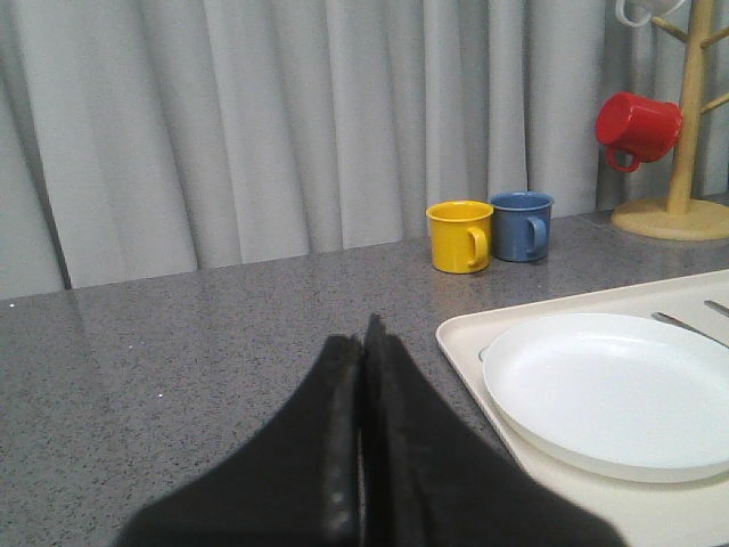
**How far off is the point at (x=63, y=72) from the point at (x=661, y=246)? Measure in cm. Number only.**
72.5

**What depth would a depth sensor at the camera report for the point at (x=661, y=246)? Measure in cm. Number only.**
68.7

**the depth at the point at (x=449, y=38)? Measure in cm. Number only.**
70.4

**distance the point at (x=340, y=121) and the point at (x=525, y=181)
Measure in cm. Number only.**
28.5

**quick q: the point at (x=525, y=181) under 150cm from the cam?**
Yes.

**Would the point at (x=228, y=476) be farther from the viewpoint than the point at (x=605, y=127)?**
No.

